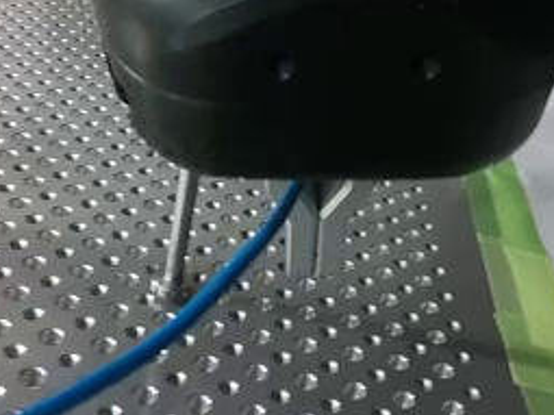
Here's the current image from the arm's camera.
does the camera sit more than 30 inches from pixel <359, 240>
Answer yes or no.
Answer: No.
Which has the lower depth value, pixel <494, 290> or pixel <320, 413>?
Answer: Pixel <320, 413>.
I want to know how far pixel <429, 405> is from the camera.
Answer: 10.3 inches.
